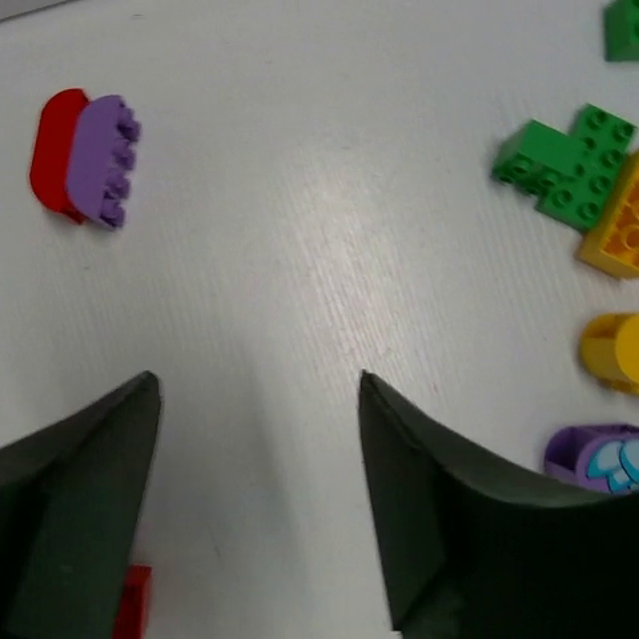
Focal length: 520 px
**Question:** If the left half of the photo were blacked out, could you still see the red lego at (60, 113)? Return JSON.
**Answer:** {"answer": "no"}

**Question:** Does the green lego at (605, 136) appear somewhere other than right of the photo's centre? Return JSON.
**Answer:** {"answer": "no"}

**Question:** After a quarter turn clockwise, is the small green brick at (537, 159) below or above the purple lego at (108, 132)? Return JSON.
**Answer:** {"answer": "below"}

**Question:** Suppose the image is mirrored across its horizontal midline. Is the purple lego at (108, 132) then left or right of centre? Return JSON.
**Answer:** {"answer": "left"}

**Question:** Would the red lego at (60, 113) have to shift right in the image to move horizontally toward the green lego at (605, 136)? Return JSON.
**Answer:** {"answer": "yes"}

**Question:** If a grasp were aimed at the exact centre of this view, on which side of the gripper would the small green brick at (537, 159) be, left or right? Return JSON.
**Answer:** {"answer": "right"}

